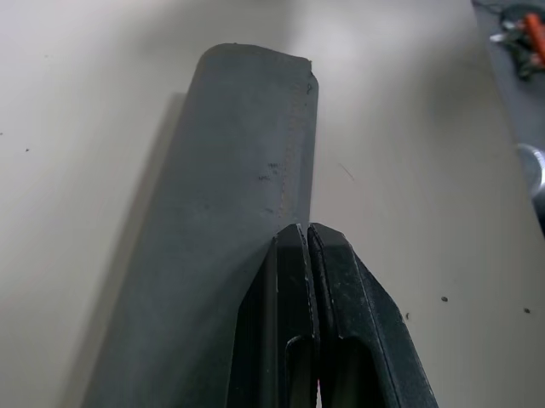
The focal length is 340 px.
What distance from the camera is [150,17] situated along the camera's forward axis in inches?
7.38

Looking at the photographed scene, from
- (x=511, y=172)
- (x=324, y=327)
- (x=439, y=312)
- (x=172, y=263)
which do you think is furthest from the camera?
(x=511, y=172)

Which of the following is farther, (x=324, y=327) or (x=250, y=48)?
(x=250, y=48)

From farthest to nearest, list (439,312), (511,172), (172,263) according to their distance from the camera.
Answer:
(511,172), (439,312), (172,263)

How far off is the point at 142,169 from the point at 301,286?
0.099 metres

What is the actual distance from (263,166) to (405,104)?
0.109 metres

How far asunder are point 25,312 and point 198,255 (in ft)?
0.205

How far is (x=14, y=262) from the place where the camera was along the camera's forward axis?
0.379ft

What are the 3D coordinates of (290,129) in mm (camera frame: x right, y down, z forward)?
(7, -29, 126)

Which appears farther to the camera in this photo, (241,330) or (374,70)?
(374,70)

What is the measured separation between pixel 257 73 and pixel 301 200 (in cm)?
5.4

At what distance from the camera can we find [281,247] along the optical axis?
0.247 ft

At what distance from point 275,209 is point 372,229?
0.050m

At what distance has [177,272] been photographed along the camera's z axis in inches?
3.65

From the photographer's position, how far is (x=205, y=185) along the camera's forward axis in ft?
0.349

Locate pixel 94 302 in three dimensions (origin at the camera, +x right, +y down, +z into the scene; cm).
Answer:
(-5.8, 3.1, 10.7)

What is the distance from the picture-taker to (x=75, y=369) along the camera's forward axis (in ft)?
0.315

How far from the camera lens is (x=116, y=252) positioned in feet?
0.384

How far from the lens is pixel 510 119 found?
0.619ft

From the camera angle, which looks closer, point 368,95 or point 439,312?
point 439,312

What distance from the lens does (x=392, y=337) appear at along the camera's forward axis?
59 mm

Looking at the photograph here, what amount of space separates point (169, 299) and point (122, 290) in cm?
2.0

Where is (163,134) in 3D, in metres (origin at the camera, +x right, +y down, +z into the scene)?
(-0.048, -0.031, 0.147)
